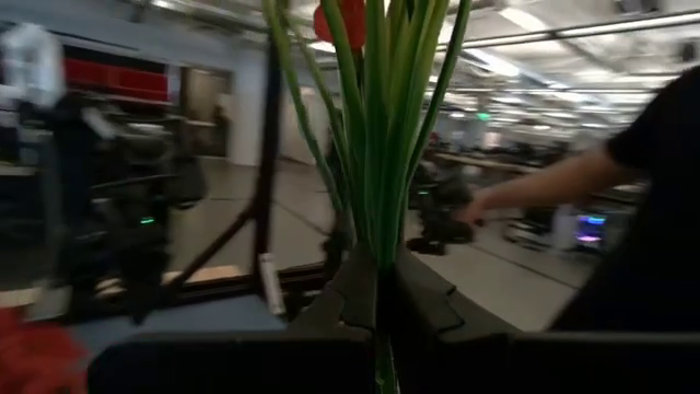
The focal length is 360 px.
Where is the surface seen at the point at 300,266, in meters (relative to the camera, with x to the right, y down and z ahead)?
(-0.159, 0.198, 1.080)

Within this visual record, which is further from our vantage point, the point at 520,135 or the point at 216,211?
the point at 520,135

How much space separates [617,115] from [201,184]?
18.382 feet

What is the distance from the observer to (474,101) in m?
5.04

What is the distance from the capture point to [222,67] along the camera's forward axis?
16.409ft

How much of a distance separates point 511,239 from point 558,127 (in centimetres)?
164.7

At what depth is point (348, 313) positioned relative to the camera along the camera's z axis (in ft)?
0.21

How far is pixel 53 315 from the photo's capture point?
0.68 m

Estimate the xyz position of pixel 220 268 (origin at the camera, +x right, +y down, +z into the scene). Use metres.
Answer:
(-0.367, 0.187, 0.983)

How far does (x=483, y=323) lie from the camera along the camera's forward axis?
0.06 m

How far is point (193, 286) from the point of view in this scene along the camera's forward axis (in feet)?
2.83

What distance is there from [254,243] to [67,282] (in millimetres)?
378

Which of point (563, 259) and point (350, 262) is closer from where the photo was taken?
point (350, 262)

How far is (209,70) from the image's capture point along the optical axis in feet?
16.03

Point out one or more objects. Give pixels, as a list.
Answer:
- blossoms (322, 24)

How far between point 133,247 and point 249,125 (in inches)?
204.66

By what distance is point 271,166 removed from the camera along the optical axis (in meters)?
0.83

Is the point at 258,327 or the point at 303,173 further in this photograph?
the point at 303,173
